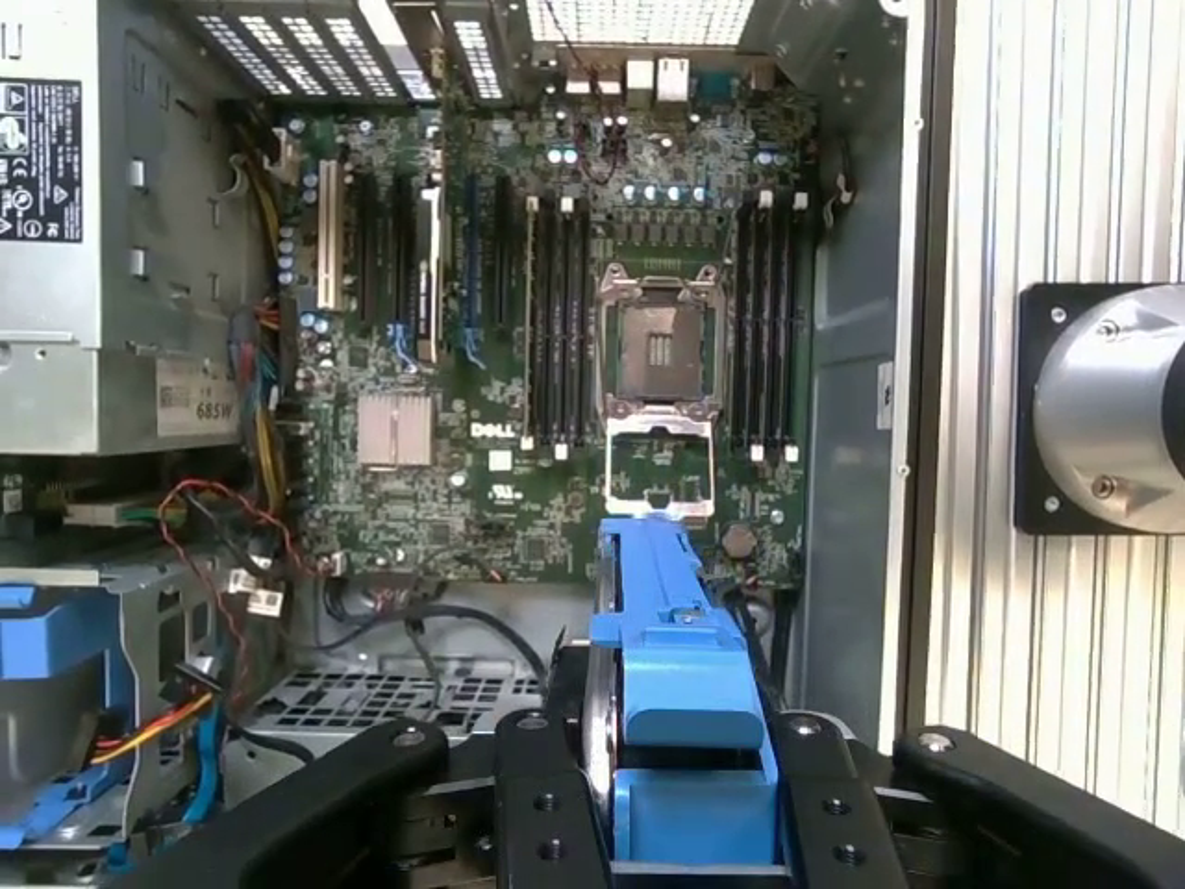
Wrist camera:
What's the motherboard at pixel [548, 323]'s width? 31.5 centimetres
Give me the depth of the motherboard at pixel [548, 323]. 44.2 centimetres
